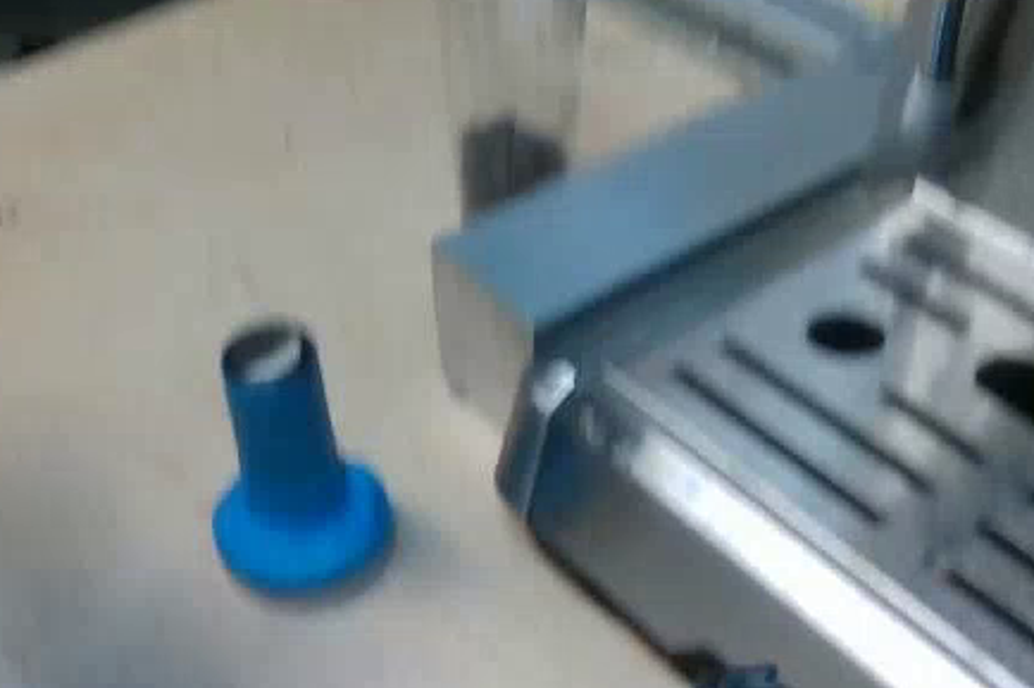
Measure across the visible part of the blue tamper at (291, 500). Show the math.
True size: about 7.1 cm
Edges: (221, 355), (334, 588)
Apparent size = sqrt((334 - 221)^2 + (588 - 355)^2) = 259 px
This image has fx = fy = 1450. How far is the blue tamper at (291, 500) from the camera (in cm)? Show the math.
Distance = focal length * true size / apparent size = 1450 * 7.1 / 259 = 39.7 cm
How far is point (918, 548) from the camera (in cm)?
31.5
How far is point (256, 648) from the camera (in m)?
0.390
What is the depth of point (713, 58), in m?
0.561
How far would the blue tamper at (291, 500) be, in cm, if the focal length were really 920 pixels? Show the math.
Distance = focal length * true size / apparent size = 920 * 7.1 / 259 = 25.2 cm
